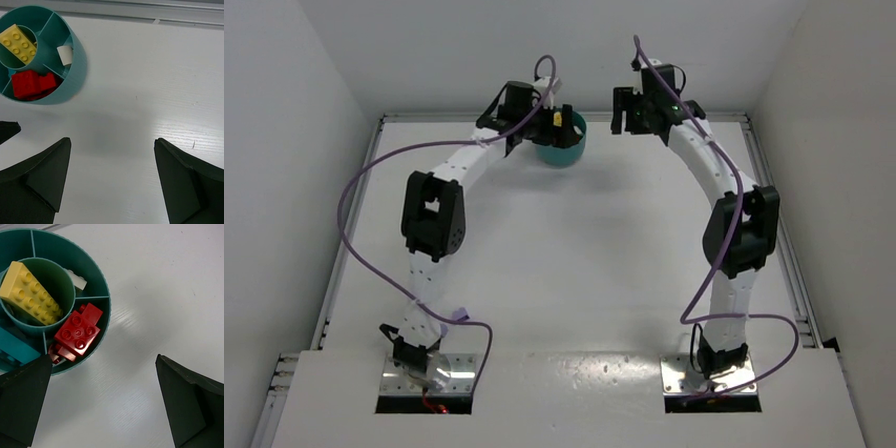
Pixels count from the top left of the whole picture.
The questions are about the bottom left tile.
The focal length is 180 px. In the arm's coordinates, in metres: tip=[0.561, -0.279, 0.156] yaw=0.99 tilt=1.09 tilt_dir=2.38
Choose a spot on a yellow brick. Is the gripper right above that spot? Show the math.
Yellow brick: at (31, 293)
Spot straight below the gripper: (77, 364)
Error right in the image ≈ -0.060 m
Error up in the image ≈ 0.060 m
Image right, in the arm's axes = (cos(yaw), sin(yaw)) = (cos(0.99), sin(0.99)) = (0.549, 0.836)
Image up, in the arm's axes = (-sin(yaw), cos(yaw)) = (-0.836, 0.549)
Move = error right × image right + error up × image up = -0.060 × (0.549, 0.836) + 0.060 × (-0.836, 0.549) = (-0.083, -0.017) m
New position = tip + move = (0.561, -0.279) + (-0.083, -0.017) = (0.478, -0.296) m
Distance to move = √((-0.083)² + (-0.017)²) = 0.085 m
Lined up (within 0.02 m)? 0.085 ≥ 0.02, so no
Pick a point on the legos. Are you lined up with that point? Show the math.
Legos: at (77, 332)
Spot straight below the gripper: (77, 364)
Error right in the image ≈ -0.018 m
Error up in the image ≈ 0.027 m
Image right, in the arm's axes = (cos(yaw), sin(yaw)) = (cos(0.99), sin(0.99)) = (0.549, 0.836)
Image up, in the arm's axes = (-sin(yaw), cos(yaw)) = (-0.836, 0.549)
Move = error right × image right + error up × image up = -0.018 × (0.549, 0.836) + 0.027 × (-0.836, 0.549) = (-0.032, 0.000) m
New position = tip + move = (0.561, -0.279) + (-0.032, 0.000) = (0.529, -0.279) m
Distance to move = √((-0.032)² + 0.000²) = 0.032 m
Lined up (within 0.02 m)? 0.032 ≥ 0.02, so no
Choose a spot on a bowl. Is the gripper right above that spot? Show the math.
Bowl: at (58, 249)
Spot straight below the gripper: (77, 364)
Error right in the image ≈ -0.037 m
Error up in the image ≈ 0.128 m
Image right, in the arm's axes = (cos(yaw), sin(yaw)) = (cos(0.99), sin(0.99)) = (0.549, 0.836)
Image up, in the arm's axes = (-sin(yaw), cos(yaw)) = (-0.836, 0.549)
Move = error right × image right + error up × image up = -0.037 × (0.549, 0.836) + 0.128 × (-0.836, 0.549) = (-0.127, 0.039) m
New position = tip + move = (0.561, -0.279) + (-0.127, 0.039) = (0.434, -0.240) m
Distance to move = √((-0.127)² + 0.039²) = 0.133 m
Lined up (within 0.02 m)? 0.133 ≥ 0.02, so no
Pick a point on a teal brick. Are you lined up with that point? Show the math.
Teal brick: at (5, 344)
Spot straight below the gripper: (77, 364)
Error right in the image ≈ -0.086 m
Error up in the image ≈ 0.019 m
Image right, in the arm's axes = (cos(yaw), sin(yaw)) = (cos(0.99), sin(0.99)) = (0.549, 0.836)
Image up, in the arm's axes = (-sin(yaw), cos(yaw)) = (-0.836, 0.549)
Move = error right × image right + error up × image up = -0.086 × (0.549, 0.836) + 0.019 × (-0.836, 0.549) = (-0.063, -0.061) m
New position = tip + move = (0.561, -0.279) + (-0.063, -0.061) = (0.498, -0.340) m
Distance to move = √((-0.063)² + (-0.061)²) = 0.088 m
Lined up (within 0.02 m)? 0.088 ≥ 0.02, so no
